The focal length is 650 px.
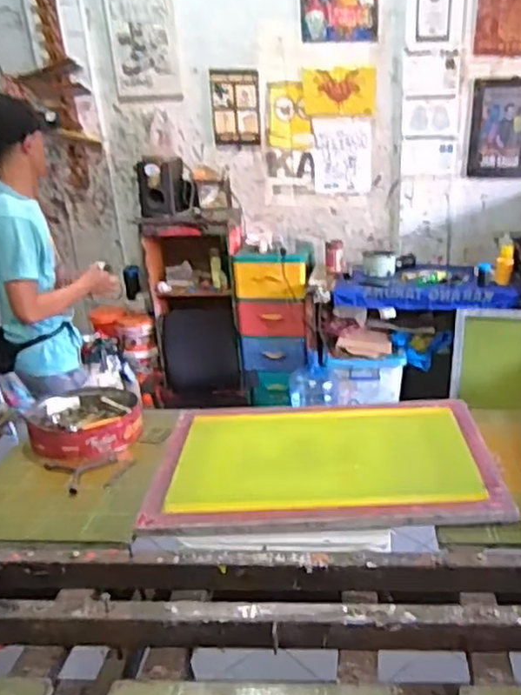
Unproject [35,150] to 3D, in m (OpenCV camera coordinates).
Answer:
(-0.666, -0.565, 2.227)

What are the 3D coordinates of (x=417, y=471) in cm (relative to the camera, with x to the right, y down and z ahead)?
(33.0, 26.1, 131.8)

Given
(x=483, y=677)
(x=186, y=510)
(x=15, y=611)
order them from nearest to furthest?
(x=483, y=677) < (x=15, y=611) < (x=186, y=510)

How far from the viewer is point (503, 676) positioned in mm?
828

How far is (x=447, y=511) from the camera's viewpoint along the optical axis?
1156 millimetres

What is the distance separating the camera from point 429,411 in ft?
5.142

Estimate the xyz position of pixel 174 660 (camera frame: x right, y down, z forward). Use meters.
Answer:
(-0.129, 0.462, 0.915)

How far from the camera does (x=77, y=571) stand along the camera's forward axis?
3.583ft

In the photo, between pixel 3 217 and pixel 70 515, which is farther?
pixel 3 217

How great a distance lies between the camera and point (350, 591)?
3.405 ft

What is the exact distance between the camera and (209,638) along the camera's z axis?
3.003 ft

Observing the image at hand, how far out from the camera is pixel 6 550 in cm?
112.7

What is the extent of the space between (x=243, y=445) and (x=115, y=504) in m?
0.306

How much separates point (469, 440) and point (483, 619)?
57.2 cm

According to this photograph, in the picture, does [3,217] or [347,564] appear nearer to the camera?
[347,564]

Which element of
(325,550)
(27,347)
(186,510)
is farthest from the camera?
(27,347)

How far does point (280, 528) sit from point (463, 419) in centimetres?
57.1

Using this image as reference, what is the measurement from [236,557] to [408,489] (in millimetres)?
399

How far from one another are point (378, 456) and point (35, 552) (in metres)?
0.711

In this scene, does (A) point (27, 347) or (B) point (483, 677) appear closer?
(B) point (483, 677)

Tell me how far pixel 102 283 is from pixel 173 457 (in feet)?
3.747

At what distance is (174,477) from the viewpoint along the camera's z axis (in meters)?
1.364

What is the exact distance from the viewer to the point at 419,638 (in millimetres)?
868
